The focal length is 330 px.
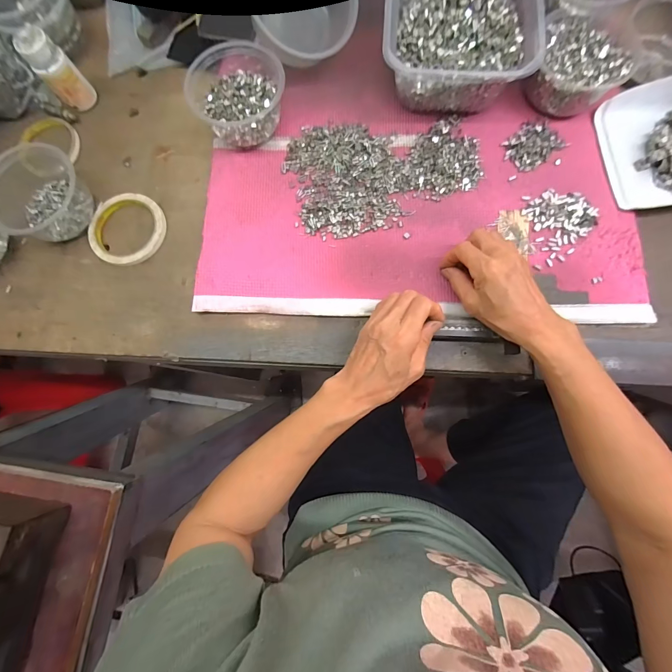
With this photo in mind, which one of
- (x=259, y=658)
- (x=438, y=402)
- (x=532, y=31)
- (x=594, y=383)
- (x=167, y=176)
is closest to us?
(x=259, y=658)

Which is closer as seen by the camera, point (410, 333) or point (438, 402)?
point (410, 333)

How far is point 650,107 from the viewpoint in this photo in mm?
415

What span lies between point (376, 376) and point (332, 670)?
0.20 meters

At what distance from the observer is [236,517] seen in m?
0.32

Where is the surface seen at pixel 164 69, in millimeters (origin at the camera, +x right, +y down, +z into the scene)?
(-245, -381, 478)

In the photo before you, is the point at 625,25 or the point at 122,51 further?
the point at 122,51

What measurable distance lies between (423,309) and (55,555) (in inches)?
20.28

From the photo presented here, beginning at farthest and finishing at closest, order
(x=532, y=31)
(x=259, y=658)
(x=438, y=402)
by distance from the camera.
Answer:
(x=438, y=402) → (x=532, y=31) → (x=259, y=658)

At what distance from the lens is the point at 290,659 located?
199 millimetres

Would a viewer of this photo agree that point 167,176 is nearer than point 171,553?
No

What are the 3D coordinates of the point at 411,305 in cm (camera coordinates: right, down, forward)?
(7.4, -3.0, 32.7)

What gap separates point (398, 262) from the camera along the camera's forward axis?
15.81 inches

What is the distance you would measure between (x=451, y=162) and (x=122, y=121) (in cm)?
45.7

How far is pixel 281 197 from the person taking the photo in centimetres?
42.7

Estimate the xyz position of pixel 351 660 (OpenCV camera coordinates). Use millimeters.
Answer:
(9, 195, 201)

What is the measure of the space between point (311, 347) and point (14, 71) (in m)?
0.55

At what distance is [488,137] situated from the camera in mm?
423

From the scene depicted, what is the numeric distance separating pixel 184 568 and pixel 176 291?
29.6 cm

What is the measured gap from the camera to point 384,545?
32.3 centimetres

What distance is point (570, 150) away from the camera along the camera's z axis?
1.353ft

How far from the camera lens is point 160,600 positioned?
24.3 centimetres

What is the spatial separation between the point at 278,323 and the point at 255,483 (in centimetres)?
17.9
